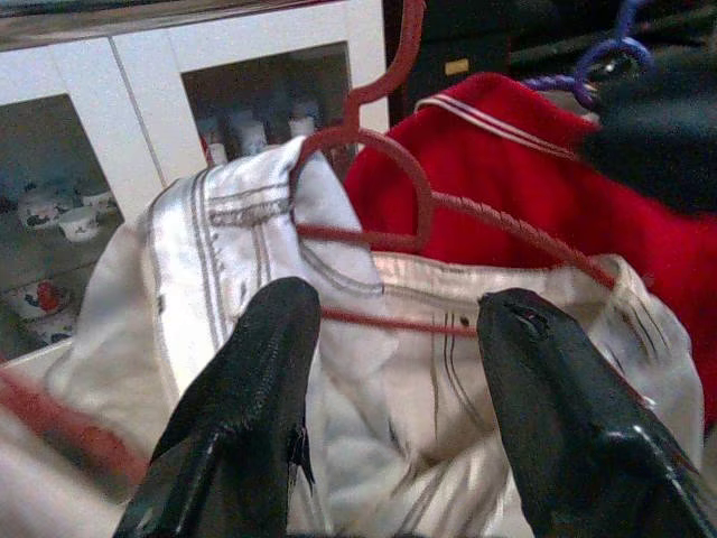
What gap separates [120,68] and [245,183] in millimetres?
427

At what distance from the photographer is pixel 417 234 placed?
35.5cm

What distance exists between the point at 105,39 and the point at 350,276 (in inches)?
17.97

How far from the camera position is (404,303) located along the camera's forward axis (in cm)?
36.6

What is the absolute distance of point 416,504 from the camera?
269 millimetres

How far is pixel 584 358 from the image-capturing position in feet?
0.23

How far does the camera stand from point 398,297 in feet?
1.21

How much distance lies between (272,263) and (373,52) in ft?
1.88

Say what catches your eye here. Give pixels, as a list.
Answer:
- red hanger (385, 179)

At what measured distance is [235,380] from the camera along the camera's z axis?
68mm

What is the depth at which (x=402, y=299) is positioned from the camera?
366 mm

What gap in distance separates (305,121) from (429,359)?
21.94 inches

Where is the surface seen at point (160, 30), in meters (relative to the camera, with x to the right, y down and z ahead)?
(-0.236, -0.282, 0.536)

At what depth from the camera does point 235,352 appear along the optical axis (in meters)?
0.07

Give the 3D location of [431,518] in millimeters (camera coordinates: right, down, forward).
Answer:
(40, 139, 254)

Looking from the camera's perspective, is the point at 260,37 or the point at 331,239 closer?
the point at 331,239

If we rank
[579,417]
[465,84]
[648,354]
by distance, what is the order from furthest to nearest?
[465,84], [648,354], [579,417]

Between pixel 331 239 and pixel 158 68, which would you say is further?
pixel 158 68
